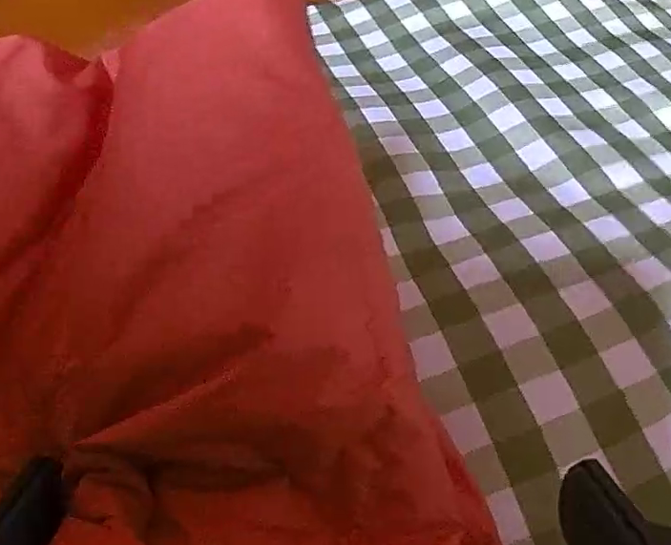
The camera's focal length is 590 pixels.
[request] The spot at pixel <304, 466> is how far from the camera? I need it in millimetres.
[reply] 101 mm
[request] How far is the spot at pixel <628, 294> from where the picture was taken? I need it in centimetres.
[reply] 20.4 cm
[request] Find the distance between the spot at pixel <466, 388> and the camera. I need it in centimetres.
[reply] 19.5 cm
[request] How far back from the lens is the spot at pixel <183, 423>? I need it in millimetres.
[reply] 99 mm
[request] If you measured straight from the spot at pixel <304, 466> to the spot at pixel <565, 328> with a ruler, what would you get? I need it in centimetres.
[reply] 13.6 cm
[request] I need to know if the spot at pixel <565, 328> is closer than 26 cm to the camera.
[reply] yes
